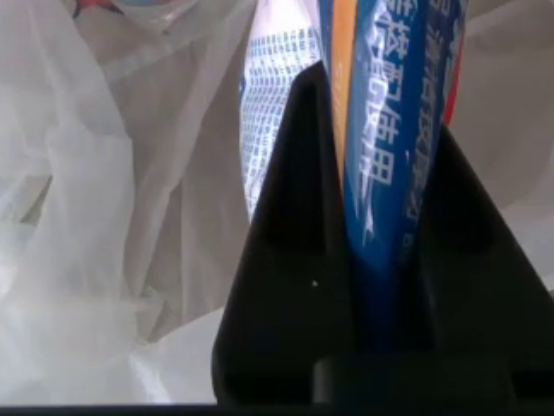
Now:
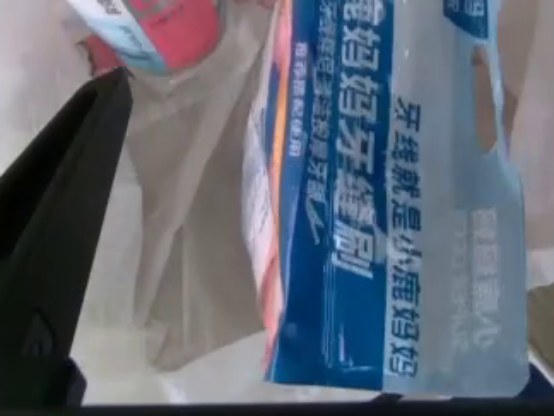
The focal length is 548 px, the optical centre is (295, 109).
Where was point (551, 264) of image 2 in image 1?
out of view
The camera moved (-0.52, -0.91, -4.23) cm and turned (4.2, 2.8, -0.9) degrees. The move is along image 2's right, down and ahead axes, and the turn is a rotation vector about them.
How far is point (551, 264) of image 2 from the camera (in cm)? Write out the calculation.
In image 1: out of view, so can't triangulate
Depth ≈ 18.7 cm
